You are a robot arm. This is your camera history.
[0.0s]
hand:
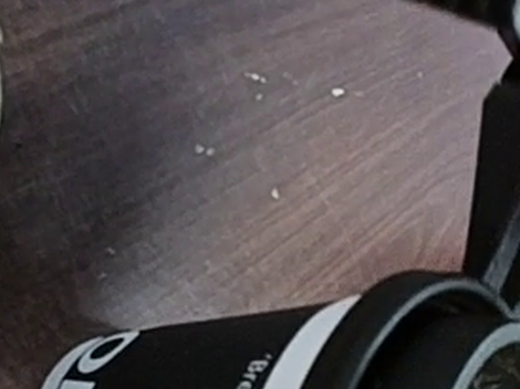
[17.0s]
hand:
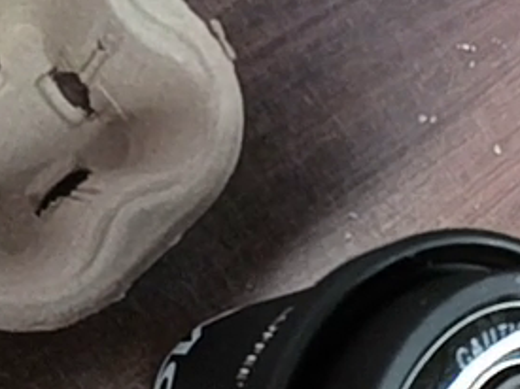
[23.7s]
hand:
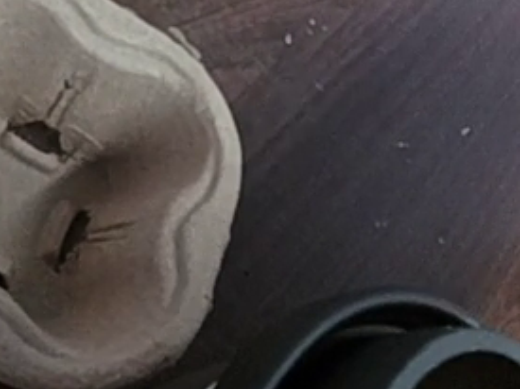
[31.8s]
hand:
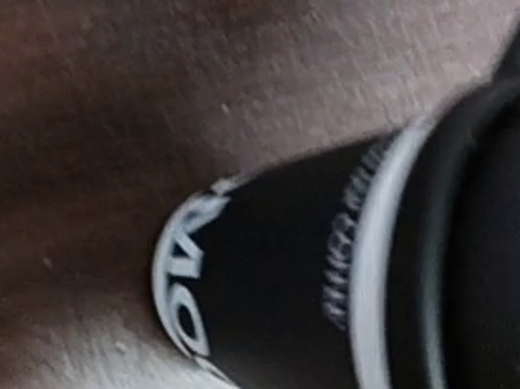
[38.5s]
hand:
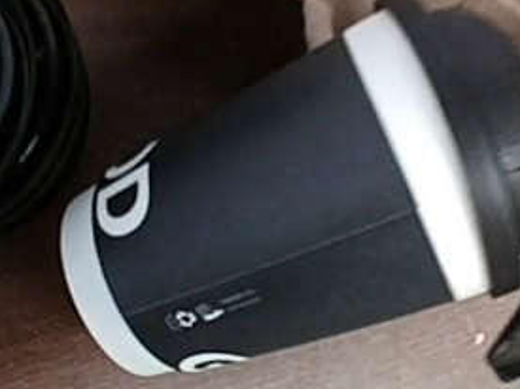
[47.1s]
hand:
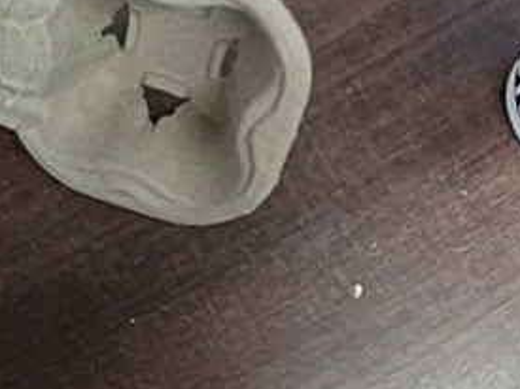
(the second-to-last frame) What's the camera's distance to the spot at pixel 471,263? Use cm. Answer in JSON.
{"answer_cm": 14.0}
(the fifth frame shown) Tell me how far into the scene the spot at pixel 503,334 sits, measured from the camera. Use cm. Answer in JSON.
{"answer_cm": 16.7}
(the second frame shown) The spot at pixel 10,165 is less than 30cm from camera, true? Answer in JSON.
{"answer": true}
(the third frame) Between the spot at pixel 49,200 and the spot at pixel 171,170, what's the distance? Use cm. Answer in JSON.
{"answer_cm": 4.0}
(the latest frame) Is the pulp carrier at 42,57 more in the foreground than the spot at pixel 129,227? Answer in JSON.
{"answer": true}
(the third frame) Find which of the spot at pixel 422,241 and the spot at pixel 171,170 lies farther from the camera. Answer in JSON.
{"answer": "spot at pixel 422,241"}
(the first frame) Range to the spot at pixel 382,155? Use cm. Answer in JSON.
{"answer_cm": 33.7}
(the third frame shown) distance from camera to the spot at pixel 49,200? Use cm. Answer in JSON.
{"answer_cm": 18.7}
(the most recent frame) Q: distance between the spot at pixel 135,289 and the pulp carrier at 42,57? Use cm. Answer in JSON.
{"answer_cm": 9.3}
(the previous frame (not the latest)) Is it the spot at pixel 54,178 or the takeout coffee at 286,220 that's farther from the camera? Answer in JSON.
{"answer": "spot at pixel 54,178"}
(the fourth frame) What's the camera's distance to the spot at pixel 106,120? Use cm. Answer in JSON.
{"answer_cm": 19.1}
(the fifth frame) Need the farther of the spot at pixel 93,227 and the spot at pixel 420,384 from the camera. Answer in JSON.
{"answer": "spot at pixel 420,384"}
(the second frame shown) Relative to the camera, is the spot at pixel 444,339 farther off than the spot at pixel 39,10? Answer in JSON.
{"answer": false}
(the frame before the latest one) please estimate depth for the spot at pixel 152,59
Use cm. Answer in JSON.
{"answer_cm": 23.5}
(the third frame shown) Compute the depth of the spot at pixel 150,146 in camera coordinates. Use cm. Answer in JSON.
{"answer_cm": 18.6}
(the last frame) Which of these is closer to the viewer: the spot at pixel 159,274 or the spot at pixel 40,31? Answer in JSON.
{"answer": "spot at pixel 40,31"}
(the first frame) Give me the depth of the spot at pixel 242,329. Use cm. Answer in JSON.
{"answer_cm": 13.6}
